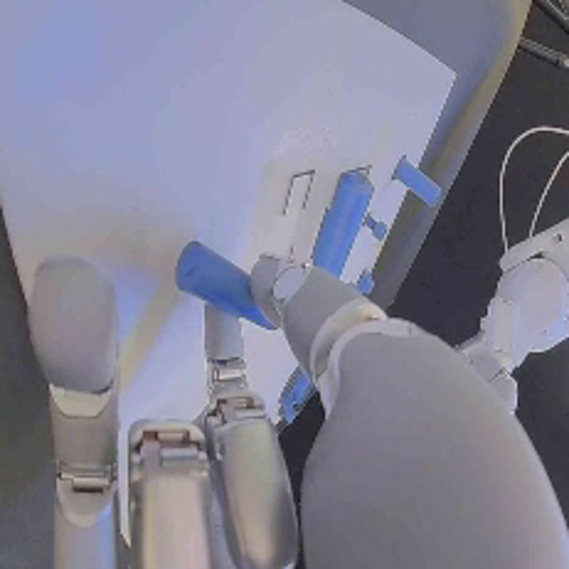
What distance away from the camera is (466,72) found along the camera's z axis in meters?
0.35

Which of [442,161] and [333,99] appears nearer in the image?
[333,99]

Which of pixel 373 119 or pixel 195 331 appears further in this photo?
pixel 373 119

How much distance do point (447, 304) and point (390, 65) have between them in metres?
0.76

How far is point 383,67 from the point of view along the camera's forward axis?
193mm

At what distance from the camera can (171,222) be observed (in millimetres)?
124

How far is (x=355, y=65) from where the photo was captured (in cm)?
17.0

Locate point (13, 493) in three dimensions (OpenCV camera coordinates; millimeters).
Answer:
(-123, 66, 106)

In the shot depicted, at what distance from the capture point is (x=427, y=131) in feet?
1.10

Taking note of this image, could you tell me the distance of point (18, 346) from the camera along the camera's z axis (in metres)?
0.09

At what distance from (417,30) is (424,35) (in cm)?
1.9

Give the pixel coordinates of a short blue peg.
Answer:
(225, 277)

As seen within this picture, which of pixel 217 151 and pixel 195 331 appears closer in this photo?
pixel 217 151

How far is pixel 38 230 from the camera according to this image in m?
0.08

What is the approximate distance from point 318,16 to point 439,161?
40.8 cm

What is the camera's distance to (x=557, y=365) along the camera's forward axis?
0.83 m

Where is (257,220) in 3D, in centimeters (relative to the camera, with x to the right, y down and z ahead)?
(-1.3, -2.6, 16.6)
